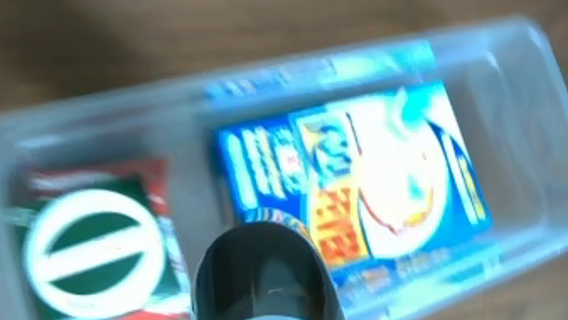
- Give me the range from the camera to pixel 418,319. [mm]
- 371 mm
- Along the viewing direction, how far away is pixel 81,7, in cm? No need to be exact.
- 32 cm
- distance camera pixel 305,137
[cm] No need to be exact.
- 33 cm
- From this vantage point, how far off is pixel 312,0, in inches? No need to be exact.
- 15 in
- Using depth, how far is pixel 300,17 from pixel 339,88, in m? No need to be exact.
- 0.06 m
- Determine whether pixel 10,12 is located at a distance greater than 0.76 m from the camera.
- no
